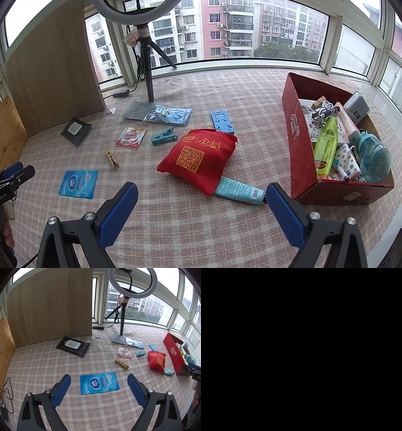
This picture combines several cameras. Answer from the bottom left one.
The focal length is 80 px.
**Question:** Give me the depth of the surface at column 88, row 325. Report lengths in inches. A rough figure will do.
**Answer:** 14 inches or so.

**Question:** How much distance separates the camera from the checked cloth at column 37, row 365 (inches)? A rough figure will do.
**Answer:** It's about 10 inches away.

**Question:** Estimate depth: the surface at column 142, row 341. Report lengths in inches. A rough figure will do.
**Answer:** Depth: 16 inches.

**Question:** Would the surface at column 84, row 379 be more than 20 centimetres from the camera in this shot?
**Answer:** yes

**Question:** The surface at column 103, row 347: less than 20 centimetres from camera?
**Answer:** no

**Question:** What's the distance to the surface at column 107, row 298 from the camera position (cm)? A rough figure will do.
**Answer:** It's about 41 centimetres away.

